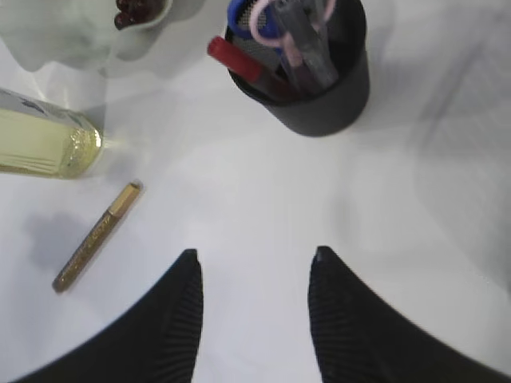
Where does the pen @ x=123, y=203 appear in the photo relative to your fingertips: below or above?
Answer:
The pen @ x=123, y=203 appears above the fingertips in the photo.
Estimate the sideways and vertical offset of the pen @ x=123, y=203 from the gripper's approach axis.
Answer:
The gripper should go 114 mm to the left and 96 mm down.
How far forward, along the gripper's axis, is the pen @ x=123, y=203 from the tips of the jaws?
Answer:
218 mm in the pointing direction.
